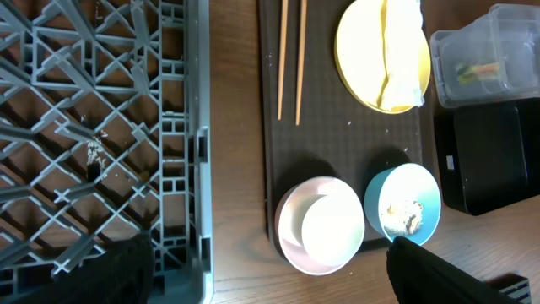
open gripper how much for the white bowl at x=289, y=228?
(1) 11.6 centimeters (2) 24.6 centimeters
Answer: 1
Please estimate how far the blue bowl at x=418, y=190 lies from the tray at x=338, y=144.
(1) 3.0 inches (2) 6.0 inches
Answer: 2
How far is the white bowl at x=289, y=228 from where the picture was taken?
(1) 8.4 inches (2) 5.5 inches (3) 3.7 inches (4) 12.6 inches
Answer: 4
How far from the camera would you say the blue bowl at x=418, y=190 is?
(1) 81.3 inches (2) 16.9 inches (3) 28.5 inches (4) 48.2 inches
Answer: 2
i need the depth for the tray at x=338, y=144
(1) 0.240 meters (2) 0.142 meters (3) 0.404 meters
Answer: 3
